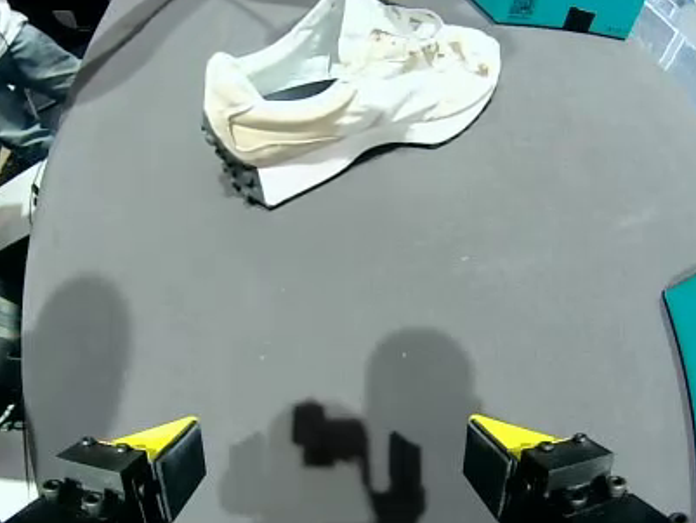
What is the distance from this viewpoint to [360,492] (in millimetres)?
210

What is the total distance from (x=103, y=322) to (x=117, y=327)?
0.056ft

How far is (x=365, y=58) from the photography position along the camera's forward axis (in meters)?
0.231

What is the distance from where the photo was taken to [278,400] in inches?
9.29

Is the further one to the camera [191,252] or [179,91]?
[179,91]

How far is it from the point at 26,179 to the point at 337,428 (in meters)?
0.911

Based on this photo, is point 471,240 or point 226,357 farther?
point 471,240

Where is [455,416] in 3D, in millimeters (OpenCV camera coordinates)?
(75, 104, 228)

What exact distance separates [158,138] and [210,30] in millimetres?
210

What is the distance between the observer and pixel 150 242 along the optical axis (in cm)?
28.8

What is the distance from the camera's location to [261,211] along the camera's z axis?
29.4 cm

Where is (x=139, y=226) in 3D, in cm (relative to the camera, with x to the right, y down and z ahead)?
(-18.7, -3.5, 29.4)

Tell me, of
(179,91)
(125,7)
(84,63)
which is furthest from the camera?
(125,7)

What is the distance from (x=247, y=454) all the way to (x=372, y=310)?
135mm

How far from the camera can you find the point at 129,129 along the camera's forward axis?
0.346m

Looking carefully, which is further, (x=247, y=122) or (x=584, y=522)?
(x=247, y=122)

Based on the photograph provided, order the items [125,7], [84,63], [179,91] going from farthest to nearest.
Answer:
[125,7]
[84,63]
[179,91]

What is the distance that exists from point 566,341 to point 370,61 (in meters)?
0.252

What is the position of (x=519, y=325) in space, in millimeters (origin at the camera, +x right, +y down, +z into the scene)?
(129, 46, 251)

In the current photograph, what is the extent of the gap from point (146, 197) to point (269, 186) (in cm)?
12.8

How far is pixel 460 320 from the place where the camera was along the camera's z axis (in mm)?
255

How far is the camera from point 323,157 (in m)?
0.289

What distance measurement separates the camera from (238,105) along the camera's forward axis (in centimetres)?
22.3
